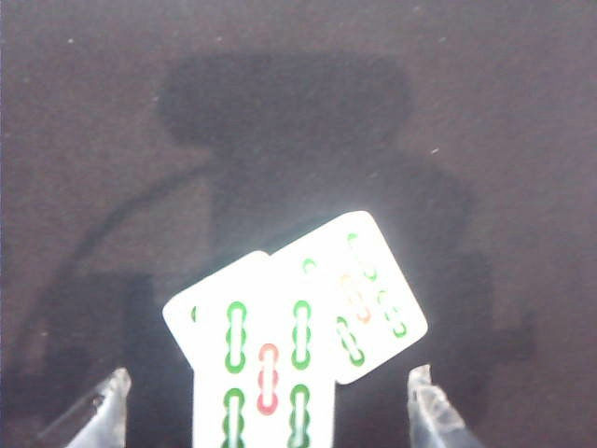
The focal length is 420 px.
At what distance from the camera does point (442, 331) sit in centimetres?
15.7

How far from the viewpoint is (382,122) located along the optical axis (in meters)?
0.154

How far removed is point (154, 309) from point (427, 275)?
9.6cm

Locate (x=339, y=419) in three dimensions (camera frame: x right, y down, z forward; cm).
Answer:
(1.1, 6.8, 14.9)

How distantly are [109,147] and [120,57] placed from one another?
2.9cm

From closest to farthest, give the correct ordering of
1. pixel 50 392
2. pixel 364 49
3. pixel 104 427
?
pixel 104 427, pixel 50 392, pixel 364 49

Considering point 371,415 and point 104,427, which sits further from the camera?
point 371,415

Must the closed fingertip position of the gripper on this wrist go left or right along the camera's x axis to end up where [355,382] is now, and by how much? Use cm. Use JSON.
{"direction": "right", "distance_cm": 2.7}

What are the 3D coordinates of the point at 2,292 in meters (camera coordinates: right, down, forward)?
(-0.092, 0.021, 0.129)

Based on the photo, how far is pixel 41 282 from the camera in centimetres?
13.1

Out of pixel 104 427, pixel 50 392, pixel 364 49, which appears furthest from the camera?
pixel 364 49

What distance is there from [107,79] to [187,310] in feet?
0.256

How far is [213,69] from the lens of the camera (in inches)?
5.60

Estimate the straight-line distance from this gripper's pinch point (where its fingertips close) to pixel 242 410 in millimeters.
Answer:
7

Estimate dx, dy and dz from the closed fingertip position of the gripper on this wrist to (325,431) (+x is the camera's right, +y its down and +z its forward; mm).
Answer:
(14, 11, 5)

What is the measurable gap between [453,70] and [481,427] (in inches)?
5.29

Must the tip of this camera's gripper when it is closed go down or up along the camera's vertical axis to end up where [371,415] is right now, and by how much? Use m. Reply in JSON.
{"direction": "down", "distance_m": 0.030}

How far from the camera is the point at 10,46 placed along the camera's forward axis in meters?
0.131

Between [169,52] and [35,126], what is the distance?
0.155 ft

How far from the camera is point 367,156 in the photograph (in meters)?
0.153

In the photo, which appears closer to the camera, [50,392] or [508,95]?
[50,392]

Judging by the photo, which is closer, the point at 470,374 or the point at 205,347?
the point at 205,347

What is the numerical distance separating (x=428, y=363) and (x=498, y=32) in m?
0.129

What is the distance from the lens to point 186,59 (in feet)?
0.462

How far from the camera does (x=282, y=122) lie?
14.7 cm

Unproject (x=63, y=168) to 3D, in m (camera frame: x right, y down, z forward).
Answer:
(-0.076, -0.018, 0.133)

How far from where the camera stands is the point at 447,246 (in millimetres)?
158
